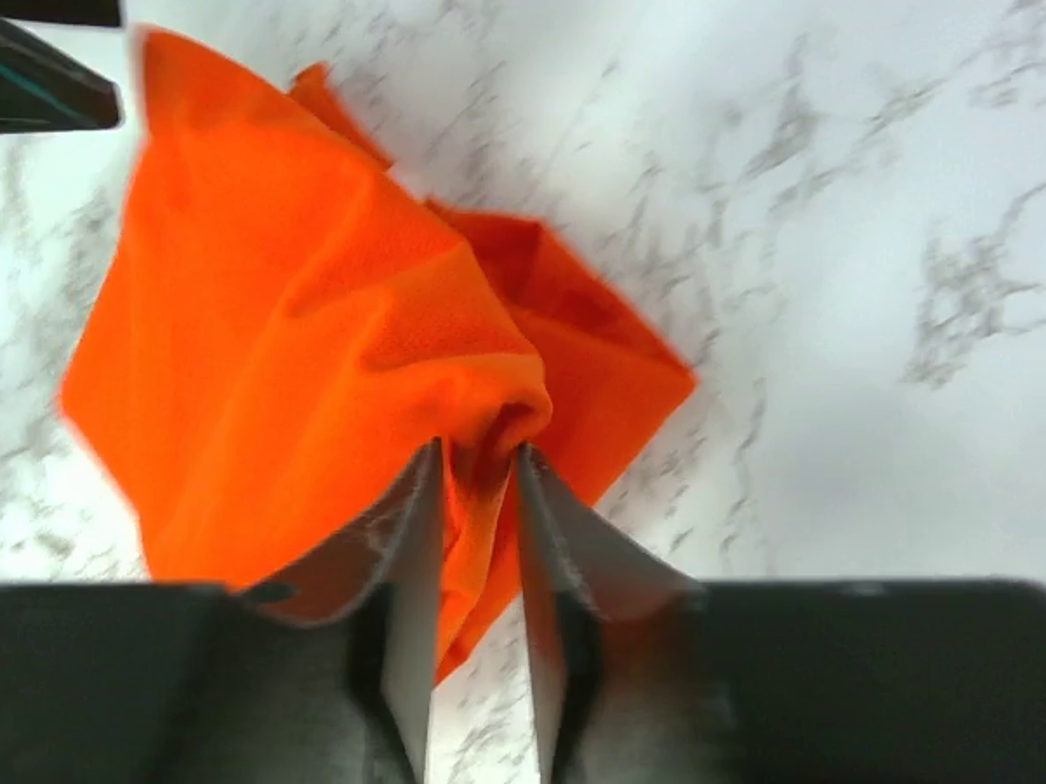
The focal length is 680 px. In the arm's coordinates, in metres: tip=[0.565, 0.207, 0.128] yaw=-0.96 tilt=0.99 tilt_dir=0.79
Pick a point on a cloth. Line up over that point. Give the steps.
Cloth: pixel (299, 322)
Spot straight below the gripper: (478, 463)
Offset right in the image ≈ -0.043 m
Offset up in the image ≈ 0.033 m
Image right, in the arm's axes = (cos(yaw), sin(yaw)) = (cos(-0.96), sin(-0.96)) = (0.574, -0.819)
Image up, in the arm's axes = (-sin(yaw), cos(yaw)) = (0.819, 0.574)
Move = offset right × image right + offset up × image up = -0.043 × (0.574, -0.819) + 0.033 × (0.819, 0.574) = (0.002, 0.054) m
New position = tip + move = (0.565, 0.207) + (0.002, 0.054) = (0.567, 0.261) m
Length of the move = √(0.002² + 0.054²) = 0.054 m
Lined up before moving (within 0.02 m)? 0.054 ≥ 0.02, so no
